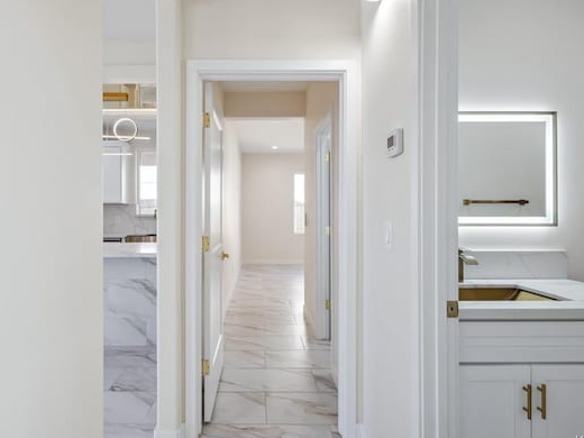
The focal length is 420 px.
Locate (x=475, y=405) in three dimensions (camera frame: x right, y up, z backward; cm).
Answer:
(67, -69, -159)

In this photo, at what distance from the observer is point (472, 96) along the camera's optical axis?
2358mm

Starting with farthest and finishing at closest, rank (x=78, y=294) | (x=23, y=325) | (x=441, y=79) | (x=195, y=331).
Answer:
1. (x=195, y=331)
2. (x=441, y=79)
3. (x=78, y=294)
4. (x=23, y=325)

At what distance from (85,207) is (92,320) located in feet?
0.96

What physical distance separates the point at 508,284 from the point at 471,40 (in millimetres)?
1324

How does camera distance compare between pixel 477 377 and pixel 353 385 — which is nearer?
pixel 477 377

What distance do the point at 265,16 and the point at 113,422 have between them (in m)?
2.48

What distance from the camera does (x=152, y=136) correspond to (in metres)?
5.41

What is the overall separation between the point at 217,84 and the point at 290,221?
6.85 meters

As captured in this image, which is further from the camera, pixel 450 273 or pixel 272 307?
pixel 272 307

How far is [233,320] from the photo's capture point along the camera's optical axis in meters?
4.82

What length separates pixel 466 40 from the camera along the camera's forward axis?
235 centimetres

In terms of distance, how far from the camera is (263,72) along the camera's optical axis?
229 centimetres

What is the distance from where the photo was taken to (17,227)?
2.45ft

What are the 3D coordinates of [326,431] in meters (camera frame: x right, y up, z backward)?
(0.19, -1.21, -2.43)

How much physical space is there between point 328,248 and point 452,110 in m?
2.76

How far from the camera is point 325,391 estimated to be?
2.98 metres

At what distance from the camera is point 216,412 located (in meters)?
2.62

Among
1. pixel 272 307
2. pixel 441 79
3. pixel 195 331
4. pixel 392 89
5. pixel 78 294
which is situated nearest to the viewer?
pixel 78 294

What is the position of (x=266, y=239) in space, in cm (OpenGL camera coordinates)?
(-60, -49, -993)

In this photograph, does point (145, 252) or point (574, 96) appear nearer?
point (574, 96)

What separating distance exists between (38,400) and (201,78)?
1856mm

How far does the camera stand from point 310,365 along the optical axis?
11.4 feet
